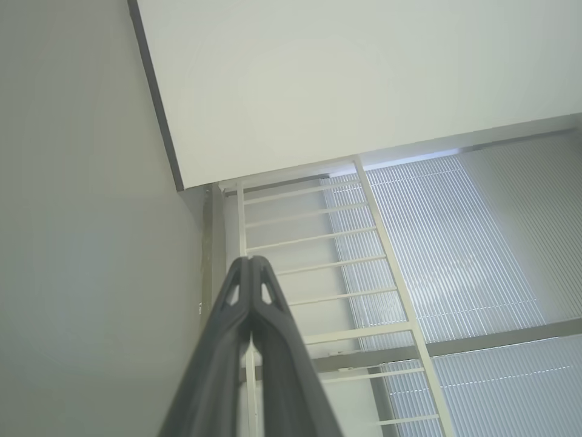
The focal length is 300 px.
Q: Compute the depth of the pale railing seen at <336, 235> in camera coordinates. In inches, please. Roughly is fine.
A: That's 62 in.
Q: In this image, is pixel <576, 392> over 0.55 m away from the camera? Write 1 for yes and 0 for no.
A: 1
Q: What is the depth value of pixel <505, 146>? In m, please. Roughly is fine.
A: Its depth is about 1.76 m.
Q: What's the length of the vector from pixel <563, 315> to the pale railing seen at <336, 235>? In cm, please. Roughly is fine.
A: Somewhere around 97 cm.
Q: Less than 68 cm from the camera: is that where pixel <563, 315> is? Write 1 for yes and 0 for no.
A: 0
